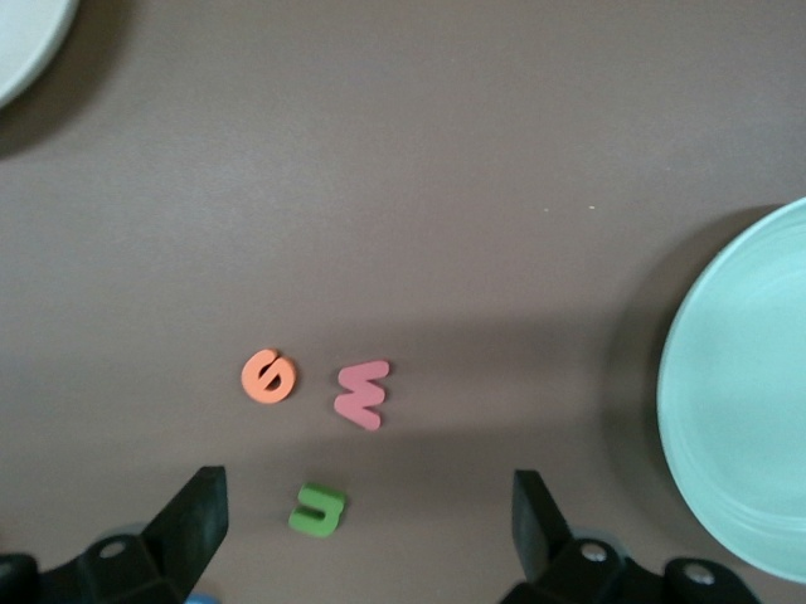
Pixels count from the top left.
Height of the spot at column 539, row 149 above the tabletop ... 0.000 m
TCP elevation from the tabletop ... 0.090 m
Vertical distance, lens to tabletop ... 0.248 m
